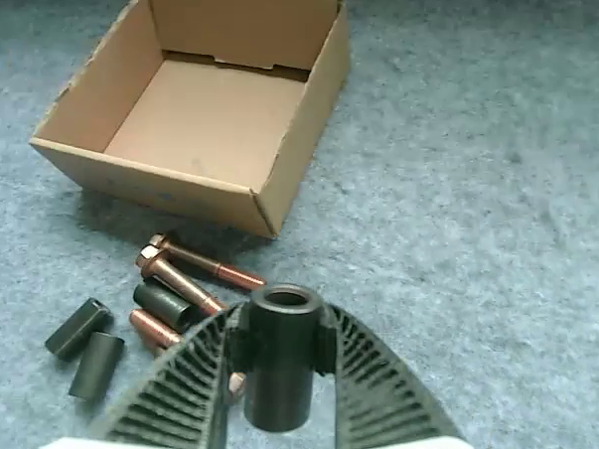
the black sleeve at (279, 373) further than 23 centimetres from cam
nope
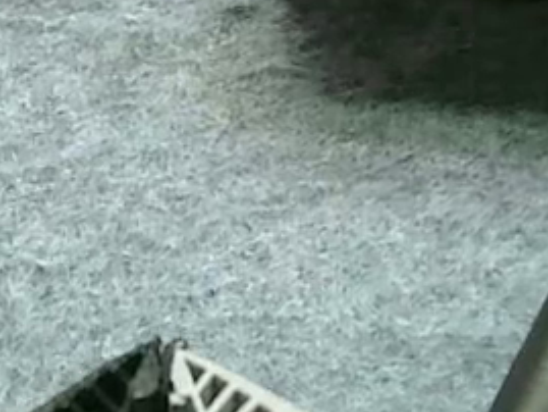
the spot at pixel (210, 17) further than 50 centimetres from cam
nope
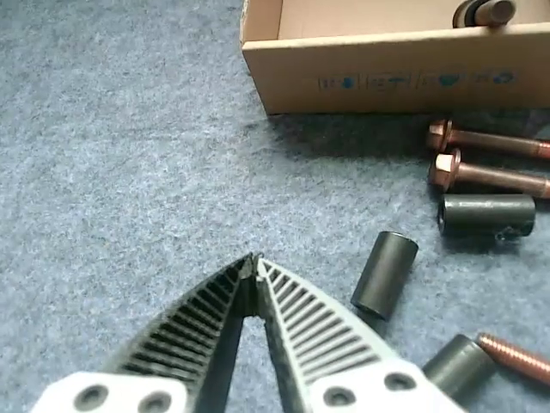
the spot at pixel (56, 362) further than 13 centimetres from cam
yep
